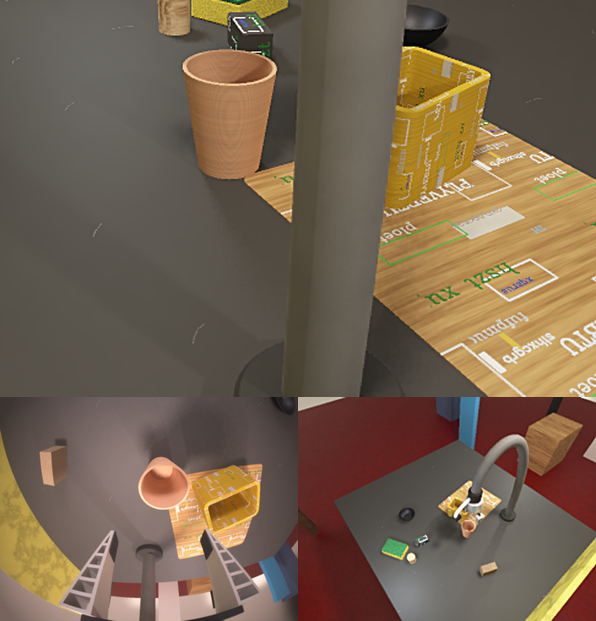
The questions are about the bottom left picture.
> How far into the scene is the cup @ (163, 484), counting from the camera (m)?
0.242 meters
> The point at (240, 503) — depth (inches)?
9.4 inches
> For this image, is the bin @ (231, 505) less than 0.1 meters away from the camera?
no
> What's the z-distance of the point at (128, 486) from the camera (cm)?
27.0 centimeters
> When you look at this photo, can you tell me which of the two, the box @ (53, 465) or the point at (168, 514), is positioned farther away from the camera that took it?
the point at (168, 514)
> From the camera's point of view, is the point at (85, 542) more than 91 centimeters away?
no
